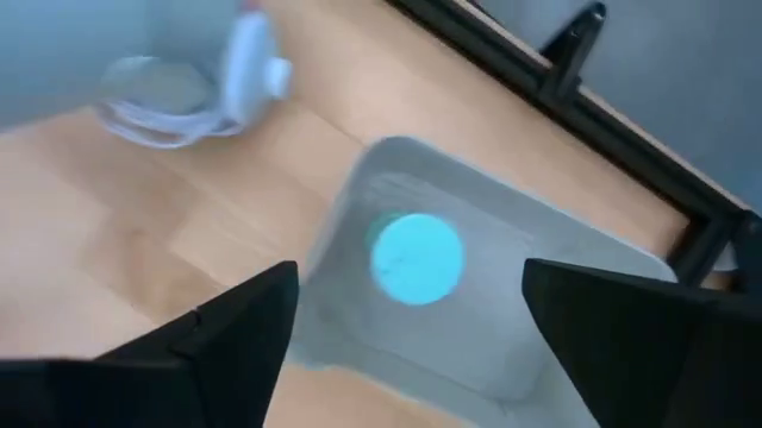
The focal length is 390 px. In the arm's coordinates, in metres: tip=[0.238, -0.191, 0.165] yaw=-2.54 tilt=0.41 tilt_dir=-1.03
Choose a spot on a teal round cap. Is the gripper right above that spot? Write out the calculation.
Teal round cap: pixel (417, 258)
Going straight down, the gripper lands at: (398, 259)
Error right in the picture ≈ 0.009 m
Error up in the picture ≈ 0.001 m
Picture right, in the arm's axes = (cos(yaw), sin(yaw)) = (cos(-2.54), sin(-2.54)) = (-0.824, -0.566)
Picture up, in the arm's axes = (-sin(yaw), cos(yaw)) = (0.566, -0.824)
Move = error right * picture right + error up * picture up = 0.009 * (-0.824, -0.566) + 0.001 * (0.566, -0.824) = (-0.007, -0.006) m
New position = tip + move = (0.238, -0.191) + (-0.007, -0.006) = (0.231, -0.197) m
Length of the move = sqrt((-0.007)^2 + (-0.006)^2) = 0.009 m
Lined up (within 0.02 m)? 0.009 < 0.02, so yes
